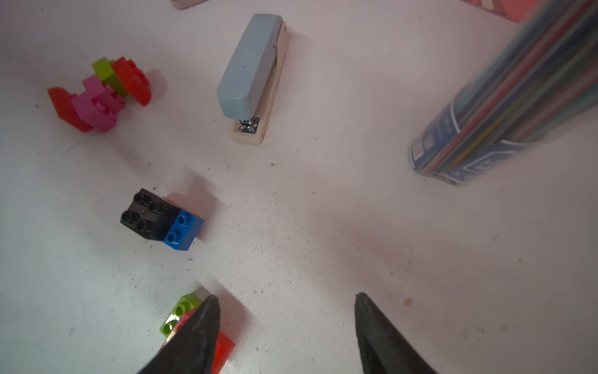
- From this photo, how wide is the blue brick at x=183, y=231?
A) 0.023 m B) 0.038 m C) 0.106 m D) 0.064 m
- A)
